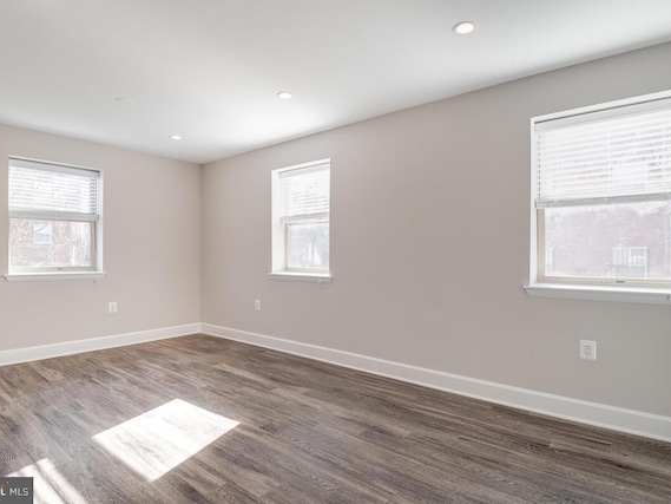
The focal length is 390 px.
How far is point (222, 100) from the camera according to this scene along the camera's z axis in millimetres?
3222

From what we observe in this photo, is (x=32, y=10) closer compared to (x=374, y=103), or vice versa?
(x=32, y=10)

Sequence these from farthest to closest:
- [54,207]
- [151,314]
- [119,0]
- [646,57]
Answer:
[151,314]
[54,207]
[646,57]
[119,0]

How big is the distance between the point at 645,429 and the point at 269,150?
415 cm

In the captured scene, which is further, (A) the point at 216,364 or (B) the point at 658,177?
(A) the point at 216,364

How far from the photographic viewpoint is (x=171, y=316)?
16.9ft

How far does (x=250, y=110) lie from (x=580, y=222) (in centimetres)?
277

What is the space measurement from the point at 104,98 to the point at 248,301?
2.64 meters

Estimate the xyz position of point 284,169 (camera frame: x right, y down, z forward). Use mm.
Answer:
(-592, -958, 4479)

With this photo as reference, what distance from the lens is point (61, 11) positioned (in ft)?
6.60

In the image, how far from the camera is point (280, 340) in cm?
442

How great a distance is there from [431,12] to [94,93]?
260 cm

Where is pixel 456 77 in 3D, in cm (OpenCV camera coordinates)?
(87, -126, 280)

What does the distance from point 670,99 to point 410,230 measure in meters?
1.86

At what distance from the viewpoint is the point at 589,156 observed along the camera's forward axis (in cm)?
268

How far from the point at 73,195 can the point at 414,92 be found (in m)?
3.86

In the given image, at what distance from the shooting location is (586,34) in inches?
89.0

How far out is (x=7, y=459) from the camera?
6.68 feet

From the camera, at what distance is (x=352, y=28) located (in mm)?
2213

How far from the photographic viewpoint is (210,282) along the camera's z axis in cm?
531

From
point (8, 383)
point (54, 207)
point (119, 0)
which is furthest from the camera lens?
point (54, 207)

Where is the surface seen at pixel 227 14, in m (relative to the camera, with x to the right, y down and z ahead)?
(-0.58, -1.27, 2.06)

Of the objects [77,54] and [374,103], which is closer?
[77,54]
